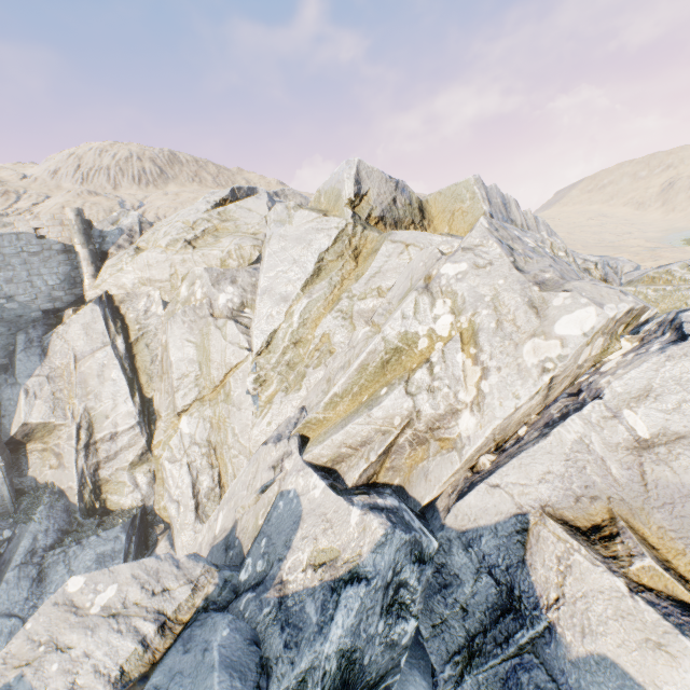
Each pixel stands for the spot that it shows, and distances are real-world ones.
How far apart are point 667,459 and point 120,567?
430 inches

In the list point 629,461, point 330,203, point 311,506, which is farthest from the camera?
point 330,203

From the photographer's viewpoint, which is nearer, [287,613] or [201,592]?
[287,613]

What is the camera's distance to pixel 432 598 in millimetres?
5949

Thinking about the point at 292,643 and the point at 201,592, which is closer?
the point at 292,643

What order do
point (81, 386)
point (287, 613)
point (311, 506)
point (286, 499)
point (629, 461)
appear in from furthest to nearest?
1. point (81, 386)
2. point (286, 499)
3. point (311, 506)
4. point (287, 613)
5. point (629, 461)

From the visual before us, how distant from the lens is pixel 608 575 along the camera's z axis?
4.33 meters

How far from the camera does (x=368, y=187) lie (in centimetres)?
1695

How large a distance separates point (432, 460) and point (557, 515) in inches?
96.1

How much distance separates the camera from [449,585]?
5.87 metres

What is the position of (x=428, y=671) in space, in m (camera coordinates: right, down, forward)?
(1.40, 5.47, 5.79)

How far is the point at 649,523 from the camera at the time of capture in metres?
4.82

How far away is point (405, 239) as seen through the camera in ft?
47.0

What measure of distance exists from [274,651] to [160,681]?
2.31m

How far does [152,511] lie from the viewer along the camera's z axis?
18.8 meters

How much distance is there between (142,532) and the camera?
18062 millimetres

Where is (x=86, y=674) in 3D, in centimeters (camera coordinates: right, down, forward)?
(-472, 603, 631)

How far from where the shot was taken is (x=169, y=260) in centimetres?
2159

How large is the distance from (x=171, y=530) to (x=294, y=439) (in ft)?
39.2

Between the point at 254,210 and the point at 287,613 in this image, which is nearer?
the point at 287,613

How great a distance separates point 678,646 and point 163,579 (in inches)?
348

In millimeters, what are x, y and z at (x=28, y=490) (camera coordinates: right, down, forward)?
(-18630, 8538, 20312)

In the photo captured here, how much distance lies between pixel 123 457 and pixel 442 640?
19928mm
